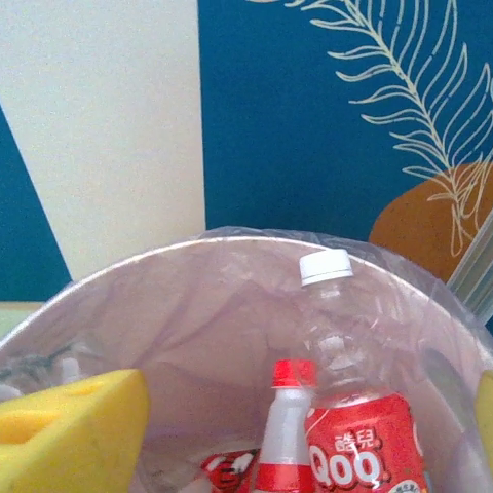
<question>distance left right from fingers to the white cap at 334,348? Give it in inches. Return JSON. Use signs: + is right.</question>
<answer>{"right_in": 0.6}</answer>
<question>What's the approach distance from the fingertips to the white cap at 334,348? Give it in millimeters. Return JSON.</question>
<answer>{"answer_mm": 141}</answer>
